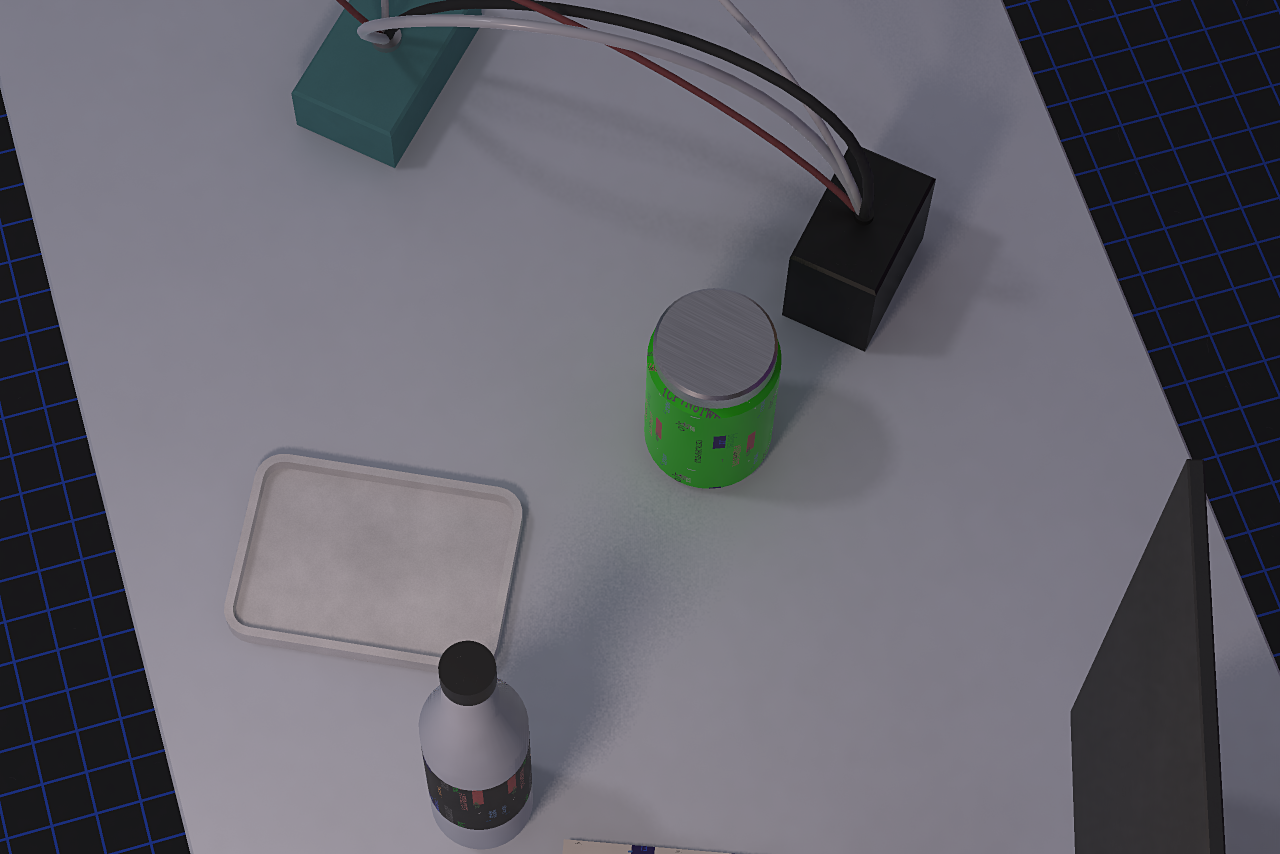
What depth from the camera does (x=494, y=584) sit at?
1.787 metres

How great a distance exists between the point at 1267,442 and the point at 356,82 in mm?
1180

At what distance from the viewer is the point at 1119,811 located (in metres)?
1.501

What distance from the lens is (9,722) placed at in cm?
261.9

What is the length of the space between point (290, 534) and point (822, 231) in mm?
373

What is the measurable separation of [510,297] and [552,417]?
0.088 meters

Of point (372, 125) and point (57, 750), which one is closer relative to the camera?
point (372, 125)

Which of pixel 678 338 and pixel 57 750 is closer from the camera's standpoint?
pixel 678 338

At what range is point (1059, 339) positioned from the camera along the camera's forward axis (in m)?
1.864

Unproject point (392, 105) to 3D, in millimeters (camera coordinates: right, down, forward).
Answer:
(-157, -204, 1876)

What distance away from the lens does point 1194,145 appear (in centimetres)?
287.9

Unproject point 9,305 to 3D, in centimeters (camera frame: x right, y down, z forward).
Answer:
(-59.5, -11.5, 278.8)

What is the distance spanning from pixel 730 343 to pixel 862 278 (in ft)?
0.385

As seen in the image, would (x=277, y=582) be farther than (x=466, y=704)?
Yes

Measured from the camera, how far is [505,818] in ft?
5.513

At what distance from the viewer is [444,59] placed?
75.02 inches

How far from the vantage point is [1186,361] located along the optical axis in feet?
9.129
